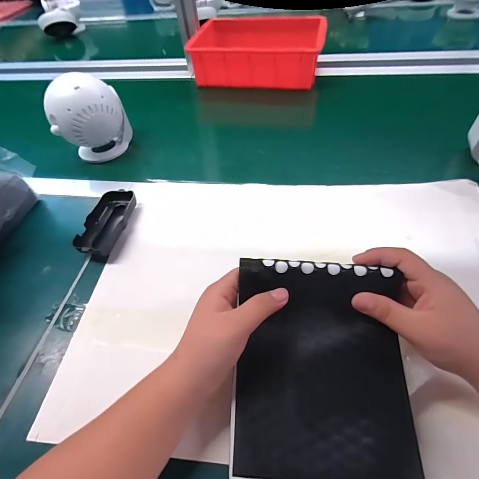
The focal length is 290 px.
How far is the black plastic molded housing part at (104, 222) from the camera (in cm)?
41.5
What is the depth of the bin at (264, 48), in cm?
67.7
